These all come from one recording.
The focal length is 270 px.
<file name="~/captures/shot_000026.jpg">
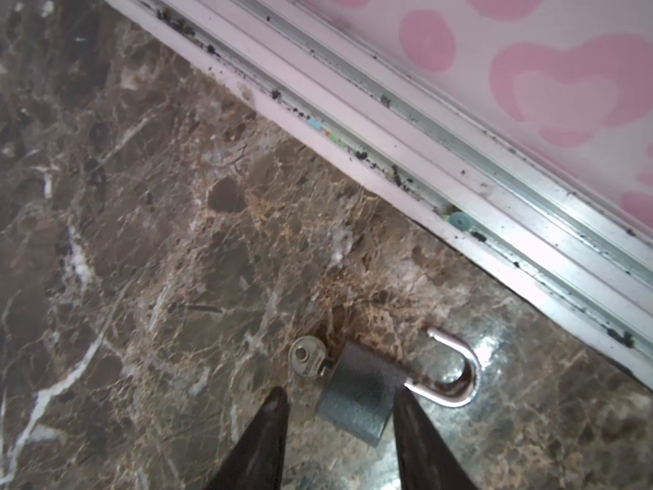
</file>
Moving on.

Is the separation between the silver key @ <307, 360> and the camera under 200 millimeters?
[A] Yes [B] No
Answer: A
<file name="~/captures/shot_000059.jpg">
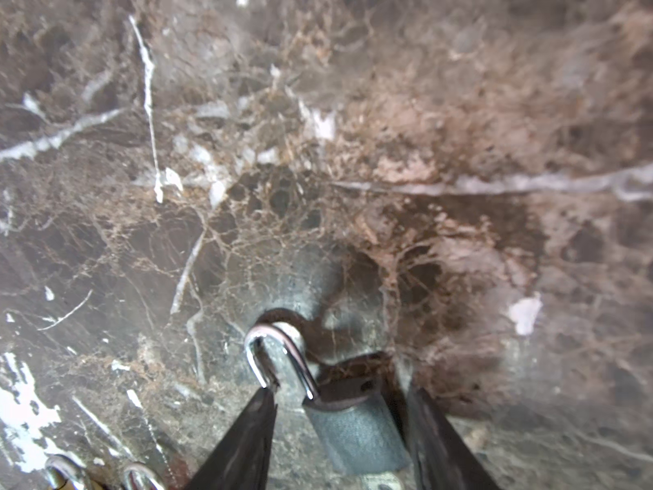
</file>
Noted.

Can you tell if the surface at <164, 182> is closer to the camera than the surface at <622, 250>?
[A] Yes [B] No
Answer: B
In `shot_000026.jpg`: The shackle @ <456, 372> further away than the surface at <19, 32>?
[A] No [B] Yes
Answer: A
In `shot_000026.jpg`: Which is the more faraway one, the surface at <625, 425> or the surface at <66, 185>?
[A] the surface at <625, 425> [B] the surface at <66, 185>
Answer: B
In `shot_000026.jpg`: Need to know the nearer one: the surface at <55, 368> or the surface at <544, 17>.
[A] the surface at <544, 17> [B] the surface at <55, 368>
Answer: A
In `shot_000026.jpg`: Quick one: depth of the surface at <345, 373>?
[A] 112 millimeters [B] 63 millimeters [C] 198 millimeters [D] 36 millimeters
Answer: A
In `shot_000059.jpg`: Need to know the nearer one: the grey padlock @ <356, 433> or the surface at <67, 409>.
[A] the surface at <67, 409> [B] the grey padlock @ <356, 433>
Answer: B
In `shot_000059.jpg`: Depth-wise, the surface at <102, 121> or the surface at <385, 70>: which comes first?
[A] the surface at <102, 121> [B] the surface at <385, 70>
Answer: B
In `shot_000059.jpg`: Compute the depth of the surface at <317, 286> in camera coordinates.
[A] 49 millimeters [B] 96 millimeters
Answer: B
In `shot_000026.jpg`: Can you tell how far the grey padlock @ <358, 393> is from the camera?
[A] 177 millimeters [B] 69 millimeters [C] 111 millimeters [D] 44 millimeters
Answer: C
